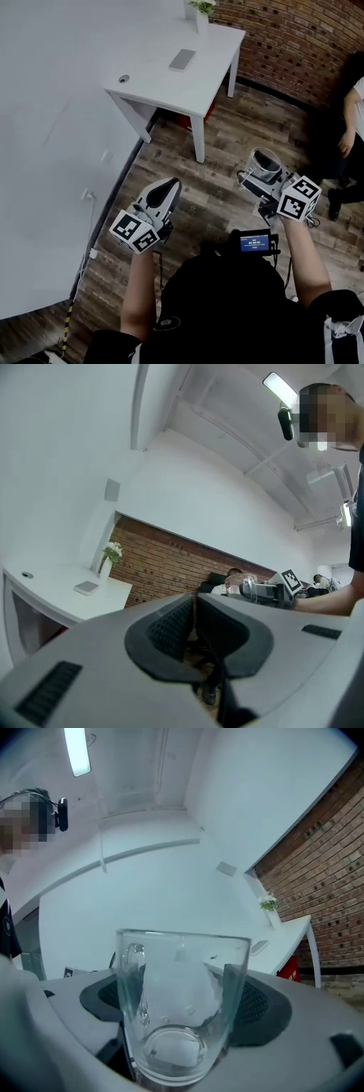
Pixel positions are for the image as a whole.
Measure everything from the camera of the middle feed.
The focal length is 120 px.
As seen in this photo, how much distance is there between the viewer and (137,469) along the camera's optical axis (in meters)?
1.228

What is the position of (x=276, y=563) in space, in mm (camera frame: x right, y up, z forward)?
(1891, -379, 1960)

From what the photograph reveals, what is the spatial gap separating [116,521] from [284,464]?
2876 millimetres

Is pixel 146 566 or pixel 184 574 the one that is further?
pixel 184 574

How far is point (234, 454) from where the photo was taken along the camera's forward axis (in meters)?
1.576

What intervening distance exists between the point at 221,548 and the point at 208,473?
1152mm

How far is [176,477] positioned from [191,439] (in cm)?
89.5

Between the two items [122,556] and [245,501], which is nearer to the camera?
[122,556]

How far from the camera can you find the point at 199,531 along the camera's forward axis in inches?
57.14

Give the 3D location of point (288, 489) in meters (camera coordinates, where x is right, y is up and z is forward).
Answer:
(2.203, 1.183, 1.753)

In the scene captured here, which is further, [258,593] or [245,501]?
[245,501]

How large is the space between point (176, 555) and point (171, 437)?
5.821 feet

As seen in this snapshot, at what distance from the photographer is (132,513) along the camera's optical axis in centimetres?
121.5

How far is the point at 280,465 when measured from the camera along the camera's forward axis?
1474 mm

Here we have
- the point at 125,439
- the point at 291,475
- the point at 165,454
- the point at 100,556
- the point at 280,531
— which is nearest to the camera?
the point at 125,439

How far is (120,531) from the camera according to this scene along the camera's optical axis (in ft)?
4.230

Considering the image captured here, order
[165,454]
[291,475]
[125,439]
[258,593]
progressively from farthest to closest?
[291,475] → [165,454] → [125,439] → [258,593]

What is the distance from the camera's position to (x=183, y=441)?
1.481 meters

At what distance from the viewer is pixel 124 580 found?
1251 millimetres

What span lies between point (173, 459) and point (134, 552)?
1319 mm

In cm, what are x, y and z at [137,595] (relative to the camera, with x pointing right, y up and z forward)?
(-50.3, -56.0, 128.0)

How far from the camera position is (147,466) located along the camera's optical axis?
1.285 m

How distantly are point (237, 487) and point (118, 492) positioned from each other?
1.792m
